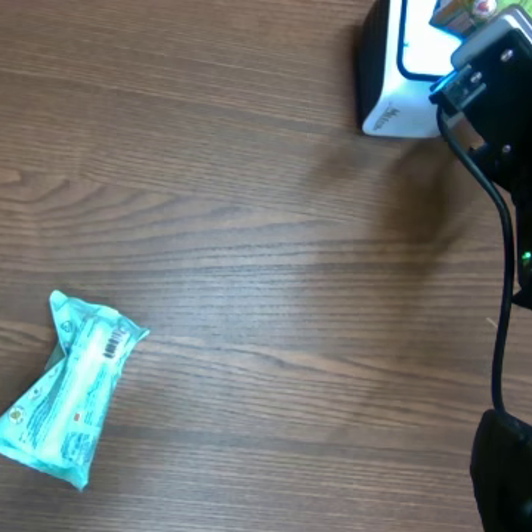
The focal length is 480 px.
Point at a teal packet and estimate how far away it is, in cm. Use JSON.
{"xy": [45, 433], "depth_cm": 33.5}
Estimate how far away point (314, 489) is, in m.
0.39
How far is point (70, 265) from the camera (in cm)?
39.2
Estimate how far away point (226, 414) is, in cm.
39.1
